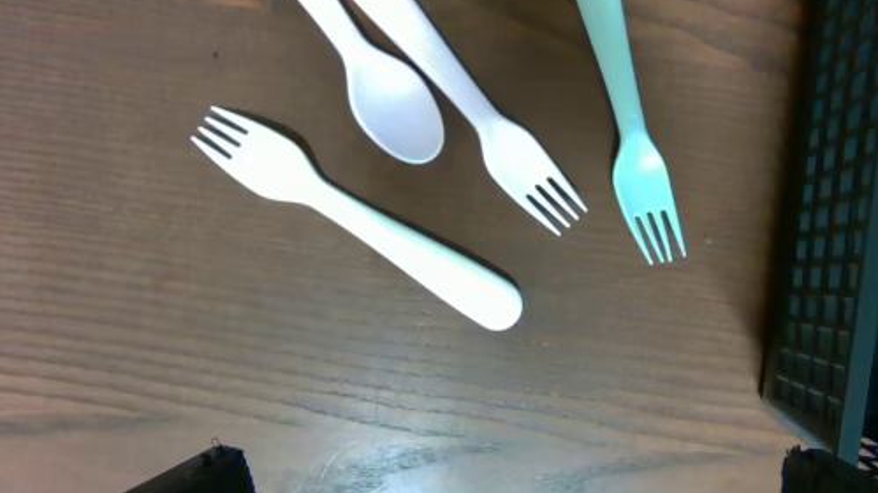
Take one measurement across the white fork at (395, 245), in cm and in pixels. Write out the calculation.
True size ≈ 15.9 cm
Edges: (204, 122), (515, 322)
Apparent size = √((515 - 204)² + (322 - 122)²) = 370 px
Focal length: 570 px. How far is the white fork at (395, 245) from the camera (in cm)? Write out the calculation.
Distance from the camera = focal length · true size / apparent size = 570 · 15.9 / 370 = 24.5 cm
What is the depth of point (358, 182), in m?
0.250
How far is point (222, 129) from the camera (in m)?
0.243
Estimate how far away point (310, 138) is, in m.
0.248
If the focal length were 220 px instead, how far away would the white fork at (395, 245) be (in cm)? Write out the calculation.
Distance from the camera = focal length · true size / apparent size = 220 · 15.9 / 370 = 9.5 cm
